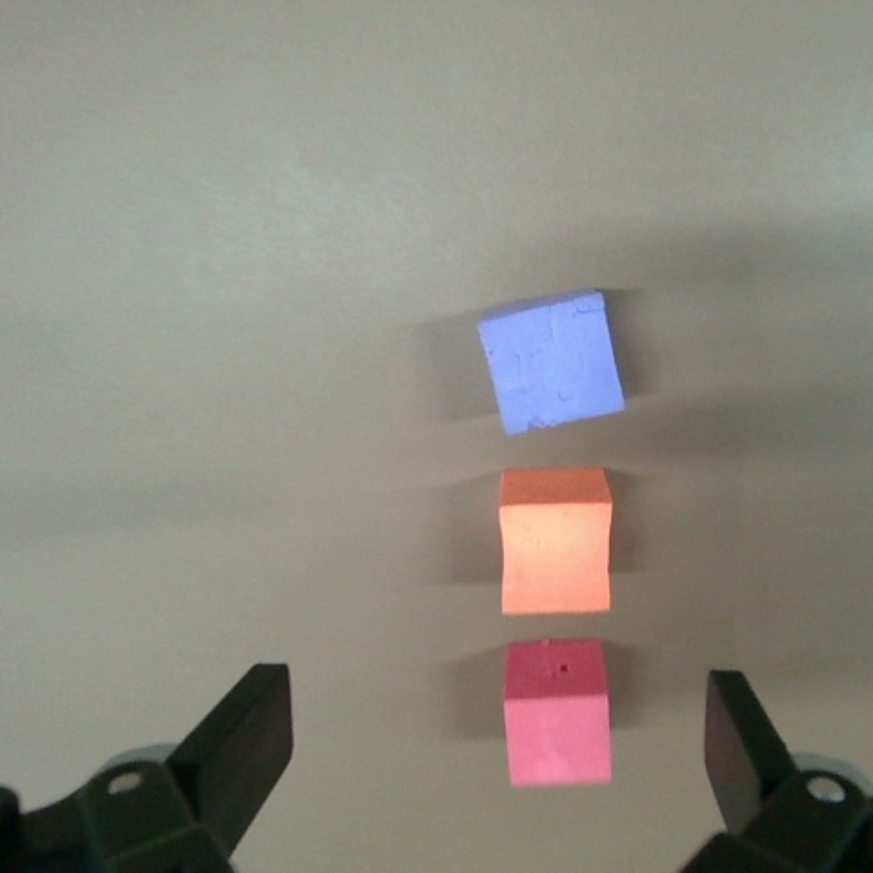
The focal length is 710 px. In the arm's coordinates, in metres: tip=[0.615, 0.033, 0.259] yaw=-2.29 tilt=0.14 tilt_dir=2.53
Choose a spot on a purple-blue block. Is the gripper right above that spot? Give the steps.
Purple-blue block: pixel (548, 346)
Going straight down, the gripper lands at: (519, 447)
Gap right in the picture ≈ 0.017 m
Gap up in the picture ≈ 0.065 m
Picture right, in the arm's axes = (cos(yaw), sin(yaw)) = (cos(-2.29), sin(-2.29)) = (-0.659, -0.752)
Picture up, in the arm's axes = (-sin(yaw), cos(yaw)) = (0.752, -0.659)
Move = gap right × picture right + gap up × picture up = 0.017 × (-0.659, -0.752) + 0.065 × (0.752, -0.659) = (0.038, -0.056) m
Goal = tip + move = (0.615, 0.033) + (0.038, -0.056) = (0.653, -0.023) m
Distance to move = √(0.038² + (-0.056)²) = 0.068 m
Lined up (within 0.02 m)? 0.068 ≥ 0.02, so no
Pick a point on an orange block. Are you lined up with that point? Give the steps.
Orange block: pixel (551, 510)
Going straight down, the gripper lands at: (519, 447)
Gap right in the picture ≈ 0.017 m
Gap up in the picture ≈ -0.021 m
Picture right, in the arm's axes = (cos(yaw), sin(yaw)) = (cos(-2.29), sin(-2.29)) = (-0.659, -0.752)
Picture up, in the arm's axes = (-sin(yaw), cos(yaw)) = (0.752, -0.659)
Move = gap right × picture right + gap up × picture up = 0.017 × (-0.659, -0.752) + (-0.021) × (0.752, -0.659) = (-0.027, 0.001) m
Goal = tip + move = (0.615, 0.033) + (-0.027, 0.001) = (0.588, 0.034) m
Distance to move = √((-0.027)² + 0.001²) = 0.027 m
Lined up (within 0.02 m)? 0.027 ≥ 0.02, so no
